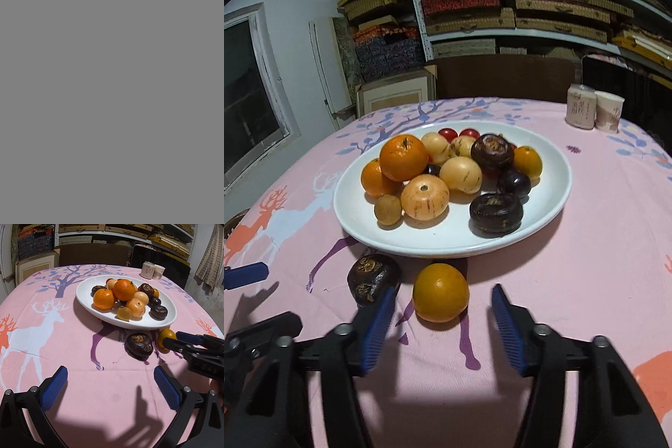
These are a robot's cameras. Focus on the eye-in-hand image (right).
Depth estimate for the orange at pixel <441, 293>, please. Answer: 12.1 centimeters.
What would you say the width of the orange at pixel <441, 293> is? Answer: 3.5 centimeters.
